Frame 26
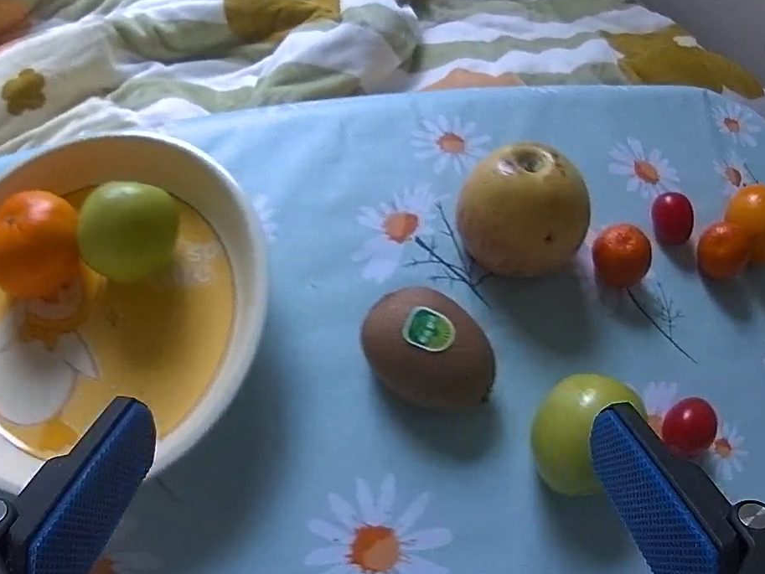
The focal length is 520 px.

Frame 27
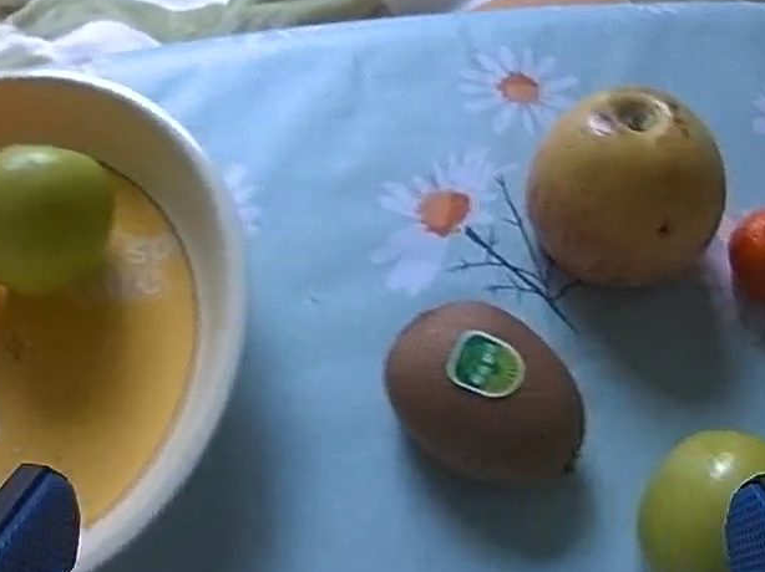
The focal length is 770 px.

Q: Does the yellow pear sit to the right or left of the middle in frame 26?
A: Right.
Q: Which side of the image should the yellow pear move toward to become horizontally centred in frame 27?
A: Left.
